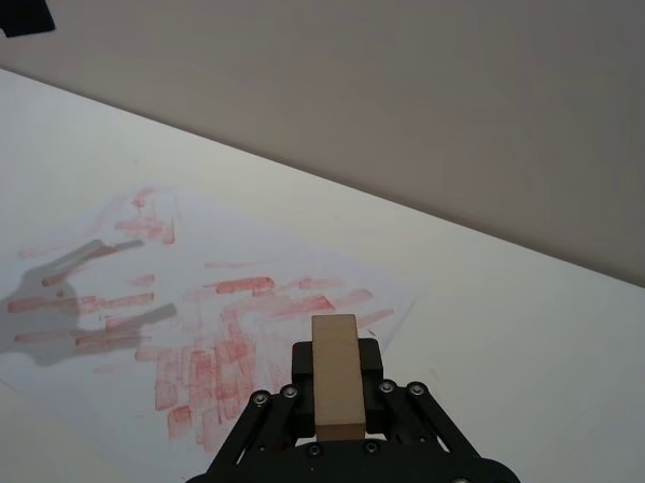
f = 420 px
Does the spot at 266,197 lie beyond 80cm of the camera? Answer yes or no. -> no
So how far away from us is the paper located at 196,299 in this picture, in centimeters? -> 30.4cm
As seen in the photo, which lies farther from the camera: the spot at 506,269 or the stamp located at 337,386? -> the spot at 506,269
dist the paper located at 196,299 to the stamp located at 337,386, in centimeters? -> 18.8cm
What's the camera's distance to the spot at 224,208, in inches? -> 15.4in
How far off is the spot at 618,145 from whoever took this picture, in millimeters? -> 314mm
